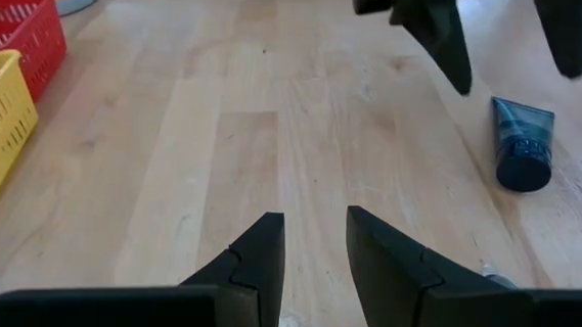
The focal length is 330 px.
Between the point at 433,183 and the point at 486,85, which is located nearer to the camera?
the point at 433,183

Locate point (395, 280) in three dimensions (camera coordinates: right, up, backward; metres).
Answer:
(0.022, -0.025, -0.070)

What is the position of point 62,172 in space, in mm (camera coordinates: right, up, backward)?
(-162, -6, -229)

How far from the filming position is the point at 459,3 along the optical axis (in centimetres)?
39.9

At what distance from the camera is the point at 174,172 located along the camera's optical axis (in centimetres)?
22.9

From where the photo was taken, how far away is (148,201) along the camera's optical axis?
21.3cm

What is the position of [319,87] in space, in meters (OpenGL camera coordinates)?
(0.025, 0.067, -0.292)

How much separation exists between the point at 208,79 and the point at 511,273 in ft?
0.874

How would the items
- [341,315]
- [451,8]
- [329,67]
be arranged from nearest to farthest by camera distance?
[341,315] → [451,8] → [329,67]

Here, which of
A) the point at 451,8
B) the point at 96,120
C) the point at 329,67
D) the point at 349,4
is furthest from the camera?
the point at 349,4

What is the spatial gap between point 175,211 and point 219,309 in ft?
0.604

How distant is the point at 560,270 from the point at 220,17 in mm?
377

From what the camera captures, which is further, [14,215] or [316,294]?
[14,215]

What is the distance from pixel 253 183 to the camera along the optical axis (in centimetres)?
22.3

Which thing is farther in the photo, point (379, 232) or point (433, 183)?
point (433, 183)

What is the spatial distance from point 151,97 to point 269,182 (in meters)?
0.141

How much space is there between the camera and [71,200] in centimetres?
21.4

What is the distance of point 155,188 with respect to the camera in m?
0.220

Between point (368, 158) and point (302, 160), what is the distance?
0.047 m

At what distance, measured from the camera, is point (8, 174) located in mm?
228

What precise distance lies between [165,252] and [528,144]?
0.236 metres

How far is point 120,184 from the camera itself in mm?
222

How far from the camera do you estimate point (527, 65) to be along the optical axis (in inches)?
12.45
